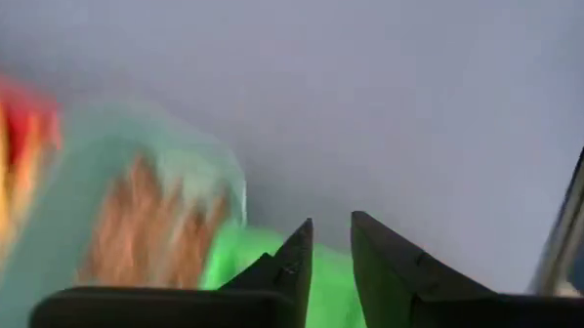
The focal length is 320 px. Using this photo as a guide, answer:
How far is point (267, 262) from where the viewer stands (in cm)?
6.7

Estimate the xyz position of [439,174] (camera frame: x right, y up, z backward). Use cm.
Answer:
(11.3, -0.8, -23.9)

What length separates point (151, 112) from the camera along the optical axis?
0.724ft

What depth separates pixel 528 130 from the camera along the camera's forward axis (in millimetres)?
246

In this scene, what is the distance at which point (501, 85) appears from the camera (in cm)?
24.5

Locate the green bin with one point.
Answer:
[229, 254]

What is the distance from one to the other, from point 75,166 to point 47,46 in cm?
9.7

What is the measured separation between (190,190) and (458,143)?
20.2 cm

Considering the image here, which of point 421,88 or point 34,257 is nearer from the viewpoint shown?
point 34,257

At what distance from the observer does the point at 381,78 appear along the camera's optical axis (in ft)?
0.774

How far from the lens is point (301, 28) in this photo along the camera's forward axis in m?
0.231

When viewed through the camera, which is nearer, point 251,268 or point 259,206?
point 251,268

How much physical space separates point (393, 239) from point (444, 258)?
0.189 meters

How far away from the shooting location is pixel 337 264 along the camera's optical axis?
23.0cm

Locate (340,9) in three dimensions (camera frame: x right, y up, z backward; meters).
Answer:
(0.036, 0.114, -0.234)

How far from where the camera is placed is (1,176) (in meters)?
0.204

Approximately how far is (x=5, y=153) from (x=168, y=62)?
12.0 centimetres
